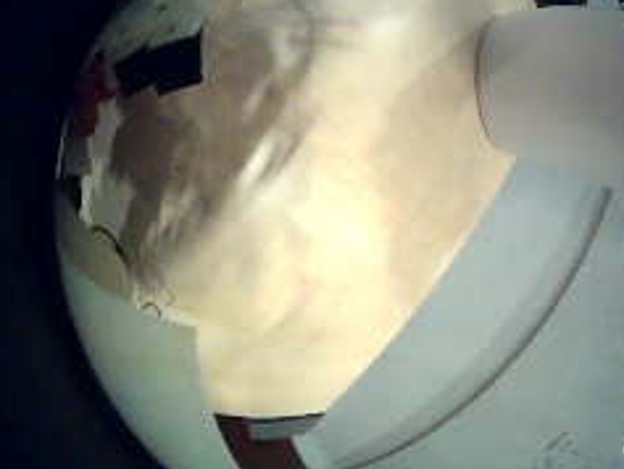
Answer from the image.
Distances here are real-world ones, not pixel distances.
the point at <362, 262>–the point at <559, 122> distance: 19.9 centimetres
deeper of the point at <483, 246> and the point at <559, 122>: The point at <483, 246>
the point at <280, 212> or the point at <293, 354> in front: The point at <280, 212>
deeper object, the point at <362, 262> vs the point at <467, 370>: The point at <467, 370>
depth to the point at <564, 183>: 24.5 centimetres
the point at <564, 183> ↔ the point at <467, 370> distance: 72.3 centimetres
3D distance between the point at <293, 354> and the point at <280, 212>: 16.6 centimetres
